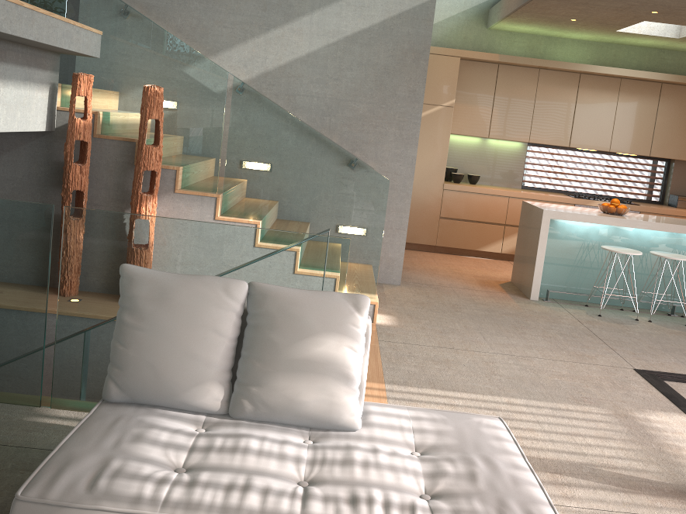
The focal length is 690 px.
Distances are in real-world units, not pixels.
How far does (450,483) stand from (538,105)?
285 inches

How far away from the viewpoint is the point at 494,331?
5529mm

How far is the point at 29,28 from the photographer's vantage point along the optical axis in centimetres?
386

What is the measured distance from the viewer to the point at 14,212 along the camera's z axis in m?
3.16

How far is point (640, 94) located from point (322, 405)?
7.66 meters

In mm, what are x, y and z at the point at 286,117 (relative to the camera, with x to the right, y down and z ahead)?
(-428, -1062, 5151)

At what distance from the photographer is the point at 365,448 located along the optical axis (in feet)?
7.97

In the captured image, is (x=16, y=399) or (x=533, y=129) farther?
(x=533, y=129)

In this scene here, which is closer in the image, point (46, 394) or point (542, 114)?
point (46, 394)

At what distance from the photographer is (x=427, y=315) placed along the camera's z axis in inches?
228

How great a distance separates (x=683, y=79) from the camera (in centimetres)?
833

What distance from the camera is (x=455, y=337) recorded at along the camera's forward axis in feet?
17.2

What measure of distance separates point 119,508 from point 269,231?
1498mm

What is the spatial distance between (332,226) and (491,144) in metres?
4.52

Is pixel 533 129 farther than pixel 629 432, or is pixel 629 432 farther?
pixel 533 129

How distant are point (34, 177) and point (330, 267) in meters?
3.07

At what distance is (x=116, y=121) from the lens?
5162mm

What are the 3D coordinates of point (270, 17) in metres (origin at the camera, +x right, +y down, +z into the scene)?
(-0.68, -2.24, 6.27)

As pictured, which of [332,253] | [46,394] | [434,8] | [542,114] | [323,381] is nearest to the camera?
[323,381]

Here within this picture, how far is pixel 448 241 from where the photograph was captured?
28.7ft

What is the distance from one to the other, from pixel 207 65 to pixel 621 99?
5.80m

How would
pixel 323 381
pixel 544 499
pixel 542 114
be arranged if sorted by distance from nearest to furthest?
pixel 544 499 → pixel 323 381 → pixel 542 114

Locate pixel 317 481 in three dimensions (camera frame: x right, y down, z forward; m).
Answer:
(-0.08, 0.70, 2.21)
